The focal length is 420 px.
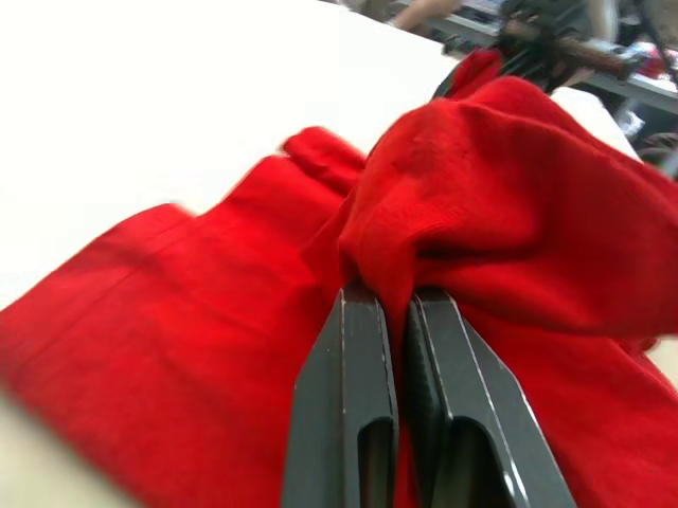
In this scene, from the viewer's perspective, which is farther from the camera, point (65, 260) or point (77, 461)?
point (65, 260)

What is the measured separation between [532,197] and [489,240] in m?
0.016

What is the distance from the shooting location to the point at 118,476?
0.350ft

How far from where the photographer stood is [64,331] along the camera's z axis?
130mm

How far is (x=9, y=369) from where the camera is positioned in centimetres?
11.8

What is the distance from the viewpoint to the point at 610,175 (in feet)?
0.276

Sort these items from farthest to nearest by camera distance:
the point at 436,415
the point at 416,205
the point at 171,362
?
the point at 171,362 > the point at 416,205 > the point at 436,415

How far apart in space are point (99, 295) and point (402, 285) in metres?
0.116

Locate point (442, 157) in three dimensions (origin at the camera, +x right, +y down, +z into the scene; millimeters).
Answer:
(22, -20, 88)

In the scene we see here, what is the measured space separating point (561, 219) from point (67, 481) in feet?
0.438

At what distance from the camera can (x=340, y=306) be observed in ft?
0.240

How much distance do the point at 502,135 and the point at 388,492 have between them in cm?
7.4

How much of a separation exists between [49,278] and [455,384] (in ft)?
0.470

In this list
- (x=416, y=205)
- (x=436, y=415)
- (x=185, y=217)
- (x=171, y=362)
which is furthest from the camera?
(x=185, y=217)

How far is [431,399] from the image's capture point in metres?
0.061

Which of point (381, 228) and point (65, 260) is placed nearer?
point (381, 228)

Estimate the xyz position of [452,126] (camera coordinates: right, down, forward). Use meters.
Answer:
(0.025, -0.028, 0.091)

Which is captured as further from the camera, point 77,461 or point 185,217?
point 185,217

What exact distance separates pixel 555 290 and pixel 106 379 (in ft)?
0.407

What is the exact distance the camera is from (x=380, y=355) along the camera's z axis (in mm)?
65

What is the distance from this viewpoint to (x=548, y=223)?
3.56 inches

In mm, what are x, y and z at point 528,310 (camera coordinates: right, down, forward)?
(39, 12, 85)

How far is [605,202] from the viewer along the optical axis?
0.279 feet
